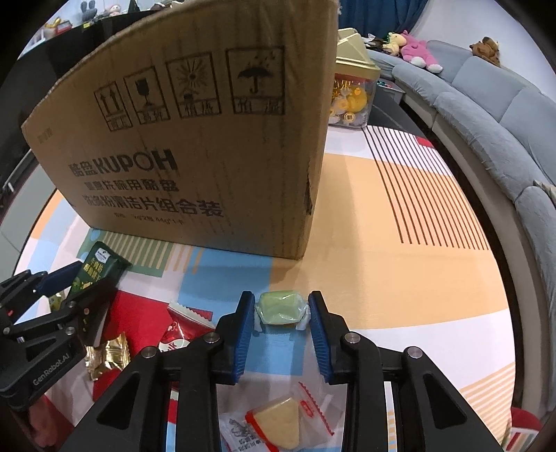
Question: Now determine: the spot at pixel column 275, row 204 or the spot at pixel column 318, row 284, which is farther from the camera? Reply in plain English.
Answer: The spot at pixel column 318, row 284, it's more distant.

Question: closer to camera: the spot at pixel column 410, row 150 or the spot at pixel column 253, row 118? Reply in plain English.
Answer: The spot at pixel column 253, row 118 is closer to the camera.

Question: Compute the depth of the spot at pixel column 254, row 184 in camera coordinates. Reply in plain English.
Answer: Approximately 3.6in.

